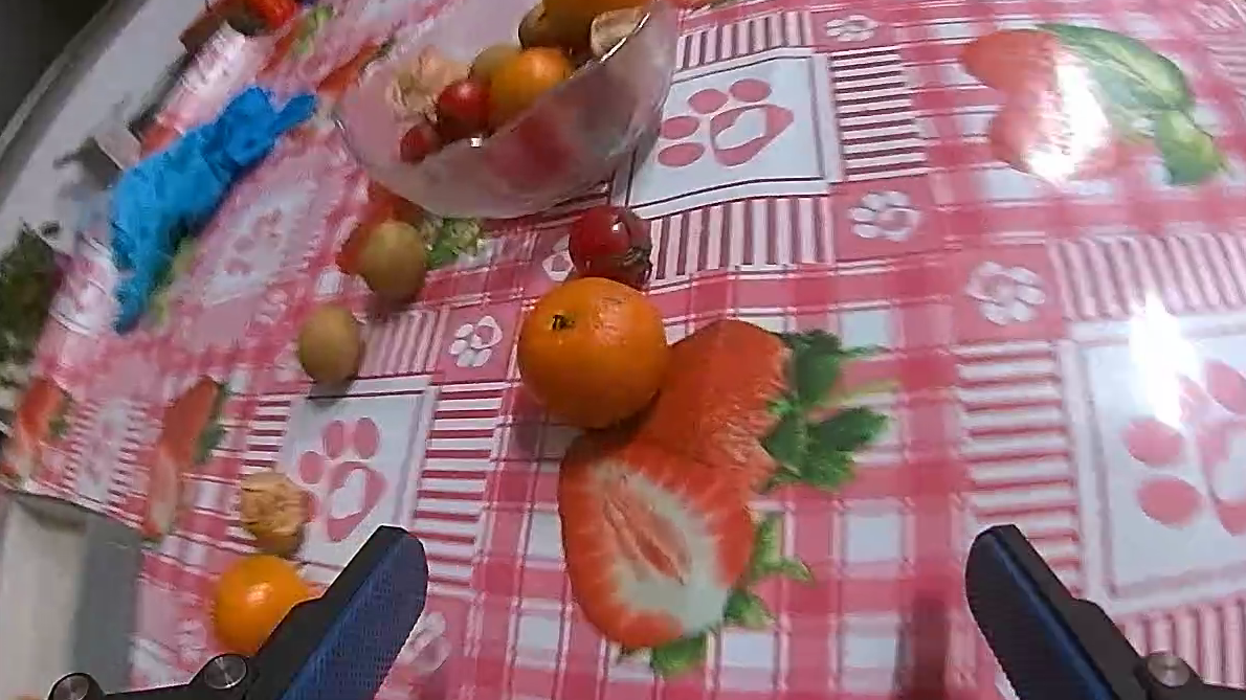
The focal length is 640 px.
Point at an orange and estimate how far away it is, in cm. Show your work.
Location: (591, 345)
Endpoints: (544, 295), (644, 407)
Size in pixels = √((644 - 544)² + (407 - 295)²) = 150 px
Physical size ≈ 3.7 cm
Depth = focal length × physical size / size in pixels = 640 × 3.7 / 150 = 15.8 cm
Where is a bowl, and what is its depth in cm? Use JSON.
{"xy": [591, 118], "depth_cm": 17.8}
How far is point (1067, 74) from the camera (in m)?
0.179
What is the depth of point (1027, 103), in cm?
17.8
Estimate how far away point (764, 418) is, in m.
0.157
